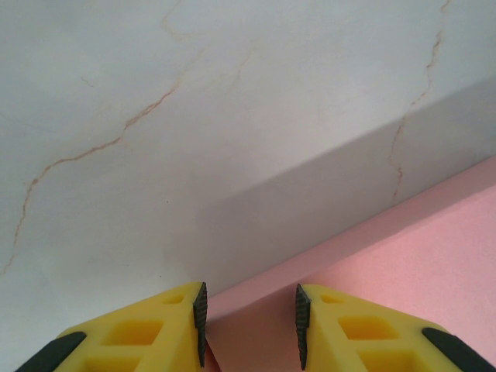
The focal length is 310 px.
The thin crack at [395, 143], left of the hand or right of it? right
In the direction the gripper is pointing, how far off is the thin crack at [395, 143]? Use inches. 2.5
